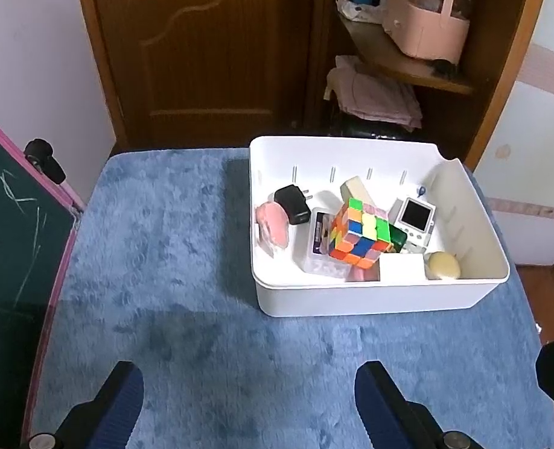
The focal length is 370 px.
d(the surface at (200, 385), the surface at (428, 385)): 26 centimeters
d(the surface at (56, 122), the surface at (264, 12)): 81 centimeters
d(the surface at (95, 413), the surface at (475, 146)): 100 centimeters
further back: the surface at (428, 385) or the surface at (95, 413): The surface at (428, 385)
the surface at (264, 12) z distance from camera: 118 centimeters
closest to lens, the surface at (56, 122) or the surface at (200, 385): The surface at (200, 385)
